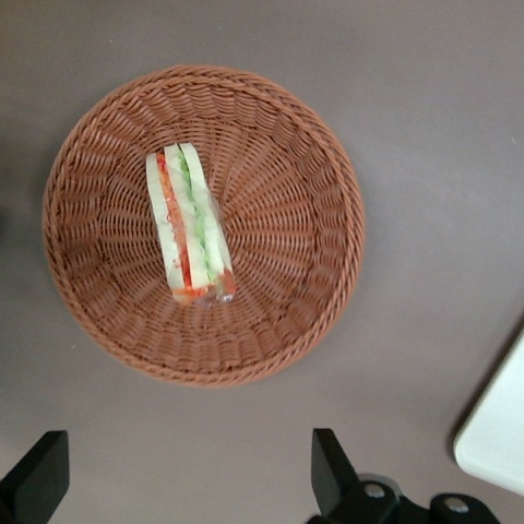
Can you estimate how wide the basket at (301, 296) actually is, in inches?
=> Close to 11.4 inches.
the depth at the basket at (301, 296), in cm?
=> Roughly 43.1 centimeters from the viewpoint.
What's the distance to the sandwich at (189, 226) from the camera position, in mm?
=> About 337 millimeters.
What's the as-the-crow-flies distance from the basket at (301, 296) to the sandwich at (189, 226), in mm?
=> About 151 millimeters.
